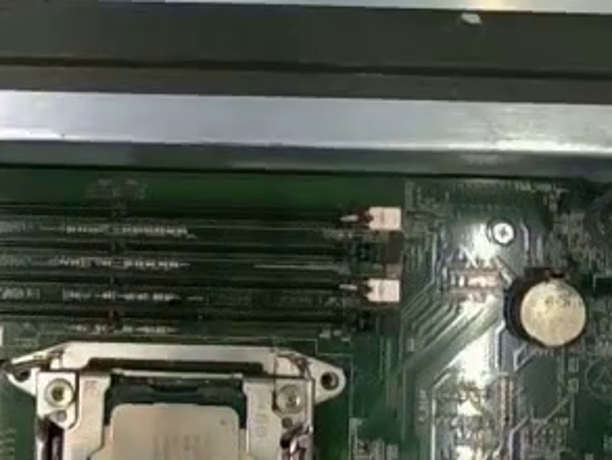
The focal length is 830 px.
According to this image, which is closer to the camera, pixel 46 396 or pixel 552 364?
pixel 46 396

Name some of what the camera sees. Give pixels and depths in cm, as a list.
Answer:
- coin battery [546, 310]: 26.6 cm
- cpu cover [59, 454]: 24.3 cm

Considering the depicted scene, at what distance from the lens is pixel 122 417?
0.795 feet

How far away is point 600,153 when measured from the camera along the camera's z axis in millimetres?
116

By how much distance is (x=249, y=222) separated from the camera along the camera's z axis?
0.255 meters

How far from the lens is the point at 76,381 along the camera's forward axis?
243 mm

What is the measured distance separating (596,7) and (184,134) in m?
0.235

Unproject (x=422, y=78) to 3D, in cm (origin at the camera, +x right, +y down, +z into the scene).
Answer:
(1.5, -2.0, 11.1)

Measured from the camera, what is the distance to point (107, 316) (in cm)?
24.8

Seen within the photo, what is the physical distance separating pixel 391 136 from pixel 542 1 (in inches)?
8.33

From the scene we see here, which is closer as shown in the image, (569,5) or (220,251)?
(220,251)

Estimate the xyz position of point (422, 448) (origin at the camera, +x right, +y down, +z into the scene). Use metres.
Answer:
(0.034, 0.066, 0.265)

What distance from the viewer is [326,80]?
0.110m

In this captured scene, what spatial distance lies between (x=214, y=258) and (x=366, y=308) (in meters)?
0.047

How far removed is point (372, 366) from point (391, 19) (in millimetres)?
168

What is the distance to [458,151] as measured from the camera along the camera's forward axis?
113 mm

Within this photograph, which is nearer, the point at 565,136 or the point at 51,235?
the point at 565,136

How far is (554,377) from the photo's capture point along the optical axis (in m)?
0.272
